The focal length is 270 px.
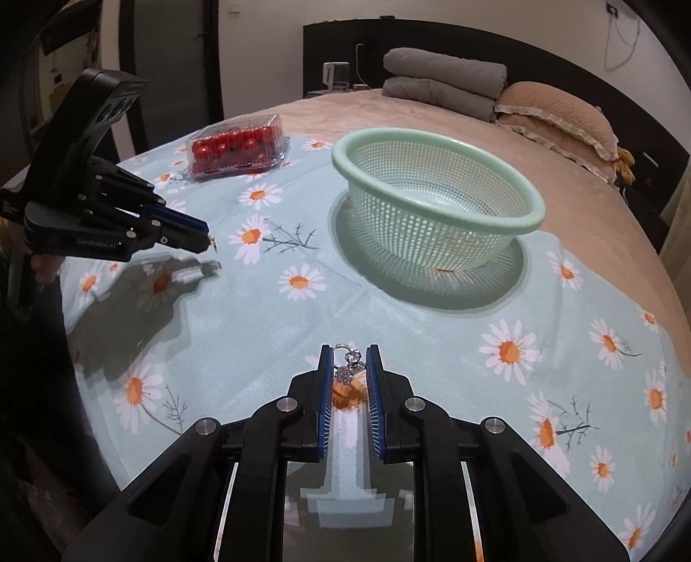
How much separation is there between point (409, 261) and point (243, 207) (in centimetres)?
19.3

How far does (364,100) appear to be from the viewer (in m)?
0.890

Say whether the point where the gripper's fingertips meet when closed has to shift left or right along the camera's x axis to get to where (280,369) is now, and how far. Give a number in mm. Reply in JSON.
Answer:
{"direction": "left", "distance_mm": 41}

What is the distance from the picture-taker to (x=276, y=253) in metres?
0.231

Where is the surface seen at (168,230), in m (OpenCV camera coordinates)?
(-0.124, -0.040, 0.155)

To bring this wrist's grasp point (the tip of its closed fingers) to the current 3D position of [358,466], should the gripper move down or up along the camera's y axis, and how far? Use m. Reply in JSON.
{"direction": "down", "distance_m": 0.059}

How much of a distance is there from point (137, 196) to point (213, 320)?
0.121 m

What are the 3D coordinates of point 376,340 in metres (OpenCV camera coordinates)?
(0.022, 0.036, 0.178)

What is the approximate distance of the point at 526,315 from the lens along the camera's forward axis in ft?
0.624

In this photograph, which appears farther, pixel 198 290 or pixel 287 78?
pixel 287 78

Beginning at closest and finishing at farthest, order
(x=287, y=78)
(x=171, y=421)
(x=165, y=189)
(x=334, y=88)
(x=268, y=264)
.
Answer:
(x=171, y=421) < (x=268, y=264) < (x=165, y=189) < (x=334, y=88) < (x=287, y=78)

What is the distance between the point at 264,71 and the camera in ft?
4.889

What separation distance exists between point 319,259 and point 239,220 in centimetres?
10.6

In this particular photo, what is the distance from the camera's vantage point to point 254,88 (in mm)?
1534

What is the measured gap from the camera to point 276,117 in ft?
1.185

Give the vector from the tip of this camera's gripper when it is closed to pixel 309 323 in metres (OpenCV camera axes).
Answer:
(-0.026, -0.012, 0.056)

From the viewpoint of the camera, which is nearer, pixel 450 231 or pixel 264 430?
pixel 264 430

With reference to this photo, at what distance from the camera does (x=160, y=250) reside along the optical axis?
22.6cm

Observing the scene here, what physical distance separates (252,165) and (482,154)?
31.5 cm

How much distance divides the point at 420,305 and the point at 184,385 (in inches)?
7.16

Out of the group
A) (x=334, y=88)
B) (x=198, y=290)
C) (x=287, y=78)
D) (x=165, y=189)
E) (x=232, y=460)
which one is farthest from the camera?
(x=287, y=78)

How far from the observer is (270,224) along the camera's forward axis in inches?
10.18

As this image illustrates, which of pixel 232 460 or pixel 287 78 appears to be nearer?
pixel 232 460

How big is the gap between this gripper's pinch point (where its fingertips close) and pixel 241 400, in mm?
72

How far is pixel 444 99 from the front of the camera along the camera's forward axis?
99.3 cm

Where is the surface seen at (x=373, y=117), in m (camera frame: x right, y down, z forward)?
(0.080, -0.475, 0.631)

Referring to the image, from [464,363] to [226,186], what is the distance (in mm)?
345
